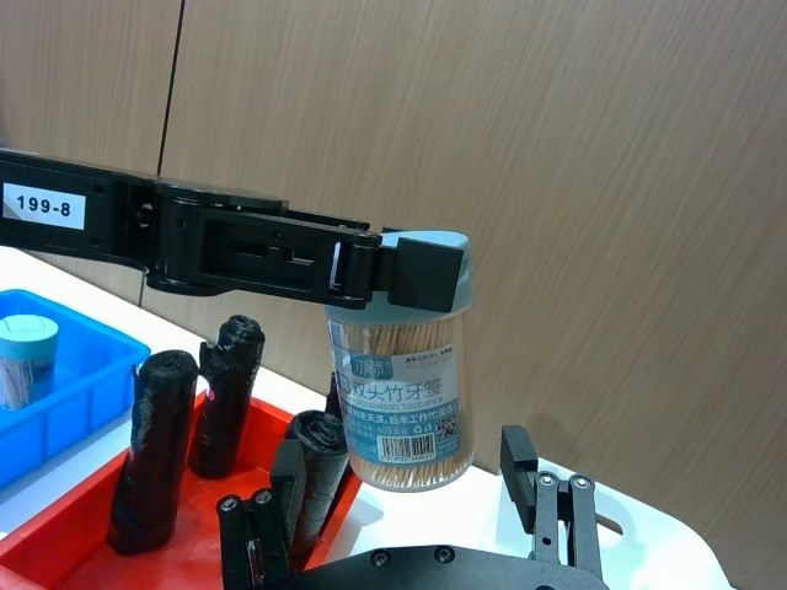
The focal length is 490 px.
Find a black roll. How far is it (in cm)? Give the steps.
Position in the image: (143, 515)
Edge pixels: (129, 448), (185, 457)
Size in the image = √((185 − 129)² + (457 − 448)²) = 57 px
Real size ≈ 3.9 cm
Depth = focal length × real size / size in the image = 490 × 3.9 / 57 = 33.5 cm
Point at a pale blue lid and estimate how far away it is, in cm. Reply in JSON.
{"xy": [28, 337], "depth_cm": 43.7}
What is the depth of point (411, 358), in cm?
14.4
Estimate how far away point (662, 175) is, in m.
0.476
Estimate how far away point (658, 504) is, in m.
0.564
